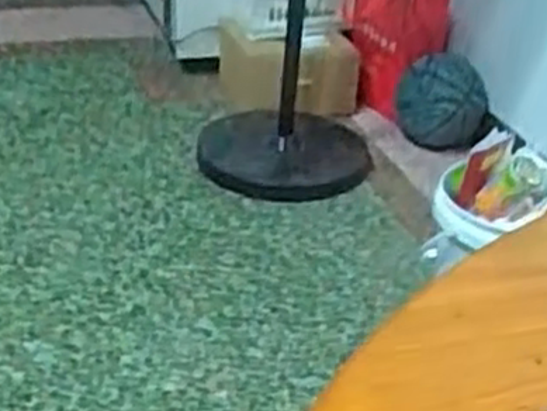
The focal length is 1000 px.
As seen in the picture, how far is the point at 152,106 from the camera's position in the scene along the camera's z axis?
280.4 cm

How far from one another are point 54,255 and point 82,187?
332mm

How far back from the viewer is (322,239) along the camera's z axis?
6.941 ft

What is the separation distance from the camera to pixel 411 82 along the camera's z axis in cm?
247.3

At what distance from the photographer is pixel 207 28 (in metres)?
2.804

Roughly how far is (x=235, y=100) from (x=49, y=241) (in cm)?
83.1

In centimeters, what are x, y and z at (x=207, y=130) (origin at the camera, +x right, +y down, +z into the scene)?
(-16.0, -18.1, 249.1)

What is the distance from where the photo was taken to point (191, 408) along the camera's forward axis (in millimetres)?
1655

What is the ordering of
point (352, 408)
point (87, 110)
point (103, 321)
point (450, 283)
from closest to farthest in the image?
point (352, 408), point (450, 283), point (103, 321), point (87, 110)

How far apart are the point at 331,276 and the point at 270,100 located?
84.5 centimetres

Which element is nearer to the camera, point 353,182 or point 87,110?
point 353,182

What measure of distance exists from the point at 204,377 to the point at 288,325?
0.225m

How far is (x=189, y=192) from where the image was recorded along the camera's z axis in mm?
2314

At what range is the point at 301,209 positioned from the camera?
227.5cm

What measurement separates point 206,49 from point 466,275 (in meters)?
2.217

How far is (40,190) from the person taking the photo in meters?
2.345

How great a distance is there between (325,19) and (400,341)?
211.6cm

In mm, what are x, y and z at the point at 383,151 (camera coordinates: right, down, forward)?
(280, -137, 2567)

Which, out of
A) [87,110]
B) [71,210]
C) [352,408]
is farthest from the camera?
[87,110]

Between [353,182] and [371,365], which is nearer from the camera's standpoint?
[371,365]

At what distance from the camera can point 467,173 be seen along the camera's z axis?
167.9 cm

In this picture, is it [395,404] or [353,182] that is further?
[353,182]

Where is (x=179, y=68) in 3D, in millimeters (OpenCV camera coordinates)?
(-259, -376, 2851)
